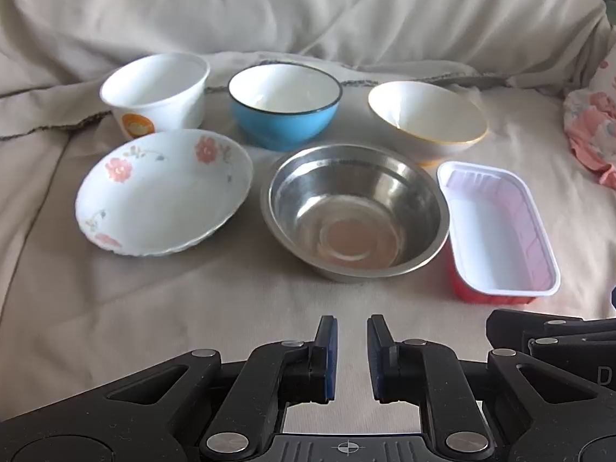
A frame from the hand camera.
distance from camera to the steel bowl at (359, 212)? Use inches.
I'd estimate 16.5 inches.

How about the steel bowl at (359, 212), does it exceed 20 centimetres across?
No

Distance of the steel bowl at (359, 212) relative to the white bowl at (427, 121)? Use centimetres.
Estimated: 19.3 centimetres.

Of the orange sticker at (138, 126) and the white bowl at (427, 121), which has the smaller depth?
The nearer one is the orange sticker.

